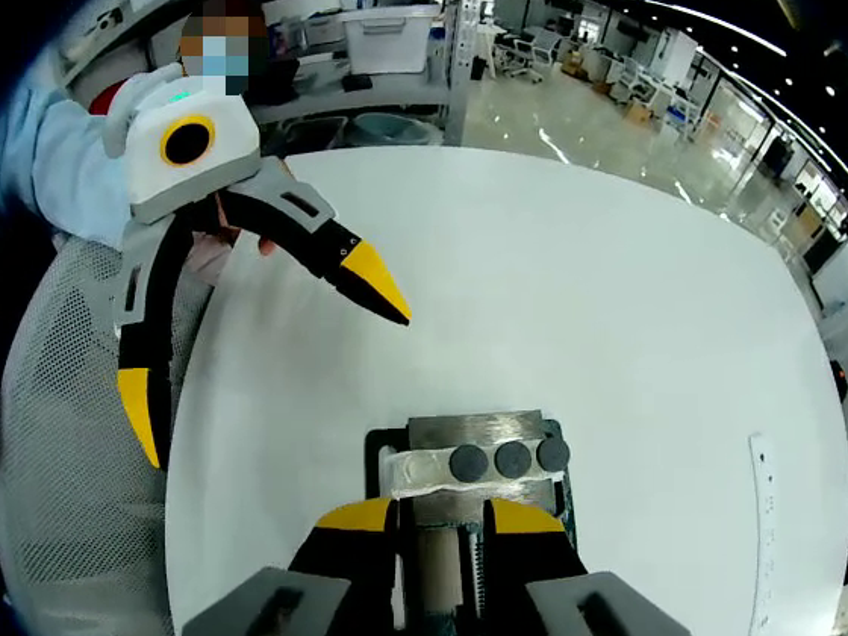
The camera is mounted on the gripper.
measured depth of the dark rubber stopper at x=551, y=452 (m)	0.15
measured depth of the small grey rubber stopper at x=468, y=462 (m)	0.14
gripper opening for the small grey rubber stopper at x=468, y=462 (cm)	2
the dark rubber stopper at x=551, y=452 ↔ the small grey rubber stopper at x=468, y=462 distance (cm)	4
